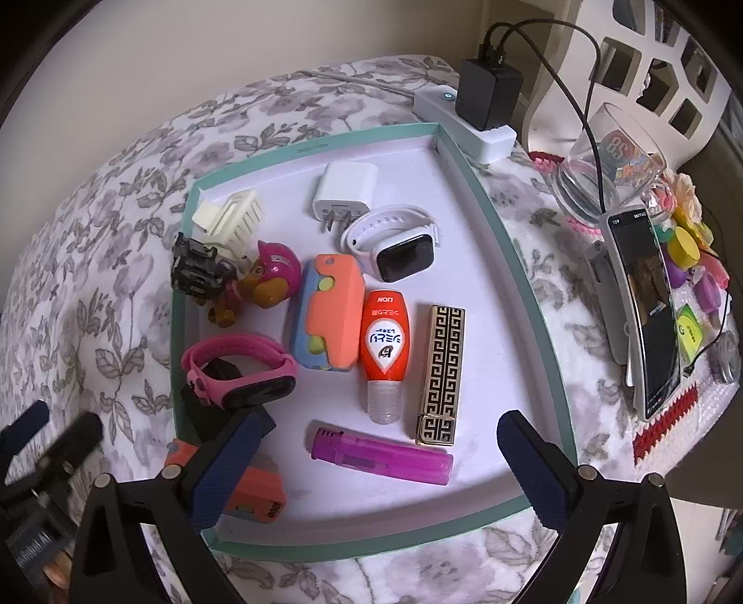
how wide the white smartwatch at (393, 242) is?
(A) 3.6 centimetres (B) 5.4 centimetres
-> (B) 5.4 centimetres
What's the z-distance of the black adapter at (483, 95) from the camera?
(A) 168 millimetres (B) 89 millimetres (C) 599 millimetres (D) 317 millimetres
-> (A) 168 millimetres
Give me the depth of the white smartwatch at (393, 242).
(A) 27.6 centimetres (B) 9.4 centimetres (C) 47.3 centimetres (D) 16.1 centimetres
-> (D) 16.1 centimetres
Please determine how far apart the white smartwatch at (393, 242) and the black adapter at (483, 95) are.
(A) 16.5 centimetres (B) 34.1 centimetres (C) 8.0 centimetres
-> (A) 16.5 centimetres
